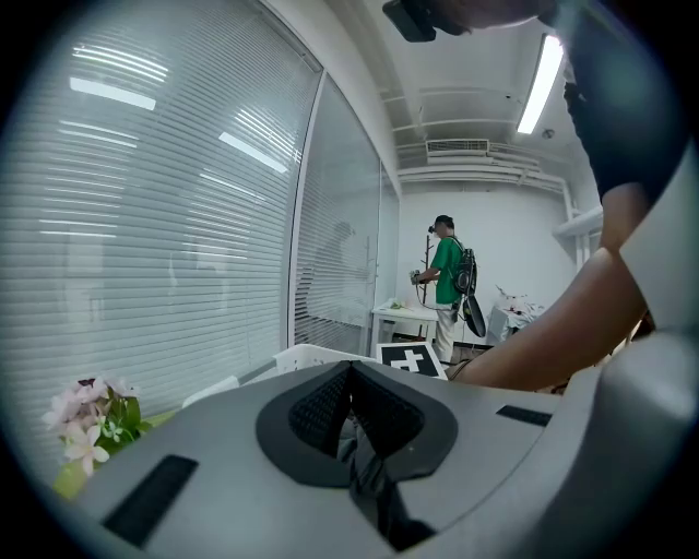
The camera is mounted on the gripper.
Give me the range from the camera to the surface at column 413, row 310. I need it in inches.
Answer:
59.3 in
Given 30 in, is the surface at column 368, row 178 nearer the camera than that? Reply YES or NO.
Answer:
NO
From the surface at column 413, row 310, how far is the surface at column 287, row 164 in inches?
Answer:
58.7 in
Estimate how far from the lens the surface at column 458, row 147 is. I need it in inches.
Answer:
61.1 in
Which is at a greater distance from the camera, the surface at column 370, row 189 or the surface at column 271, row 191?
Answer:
the surface at column 370, row 189
